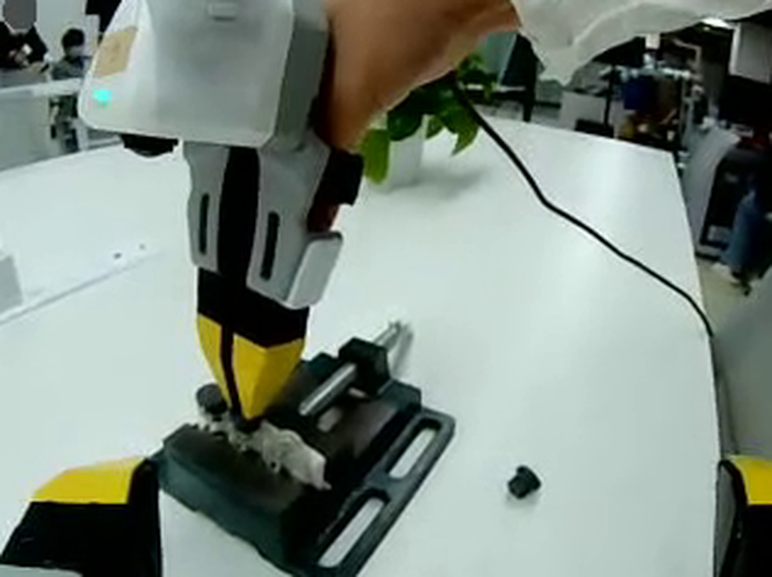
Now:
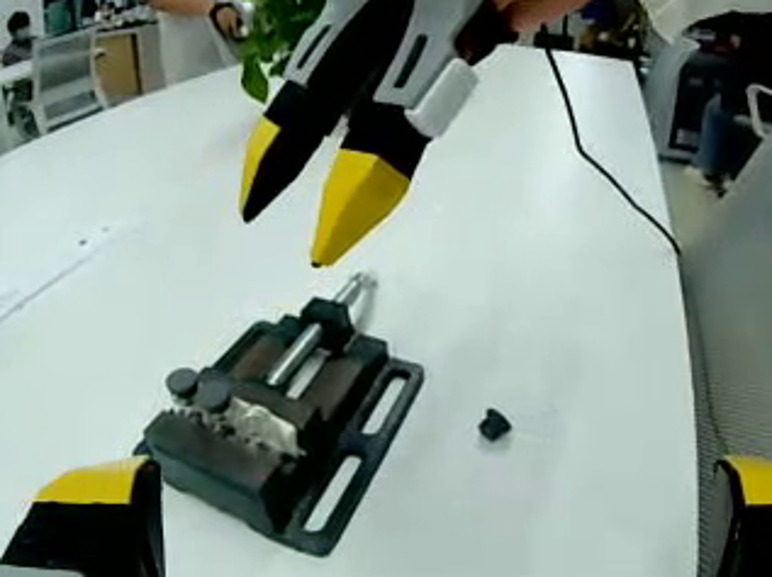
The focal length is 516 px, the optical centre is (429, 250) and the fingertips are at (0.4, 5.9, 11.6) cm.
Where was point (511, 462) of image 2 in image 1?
[537, 520]
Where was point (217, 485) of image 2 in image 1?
[233, 507]
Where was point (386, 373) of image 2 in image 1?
[417, 421]
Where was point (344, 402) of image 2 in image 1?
[374, 443]
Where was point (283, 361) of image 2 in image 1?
[316, 394]
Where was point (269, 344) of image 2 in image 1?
[302, 376]
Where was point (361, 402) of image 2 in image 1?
[390, 446]
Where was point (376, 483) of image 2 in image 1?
[398, 527]
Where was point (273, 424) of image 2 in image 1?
[302, 453]
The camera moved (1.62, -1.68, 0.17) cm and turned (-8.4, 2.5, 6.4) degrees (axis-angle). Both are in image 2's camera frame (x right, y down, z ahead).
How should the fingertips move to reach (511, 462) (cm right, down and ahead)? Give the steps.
Match in image 1: (537, 520)
Lens distortion: too large to triangulate
Depth by eye ≈ 28.0 cm
Right of the camera ≈ 4.8 cm
Down from the camera ≈ 12.4 cm
Offset = (right, down, depth) − fingertips = (4.8, 12.4, 28.0) − (0.4, 5.9, 11.6) = (4.4, 6.5, 16.4) cm
Between the fingers? no
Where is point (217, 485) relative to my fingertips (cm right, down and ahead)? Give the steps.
Match in image 1: (233, 507)
Lens distortion: too large to triangulate
Depth by eye ≈ 22.0 cm
Right of the camera ≈ -10.5 cm
Down from the camera ≈ 11.6 cm
Offset = (right, down, depth) − fingertips = (-10.5, 11.6, 22.0) − (0.4, 5.9, 11.6) = (-10.9, 5.7, 10.4) cm
Between the fingers? no
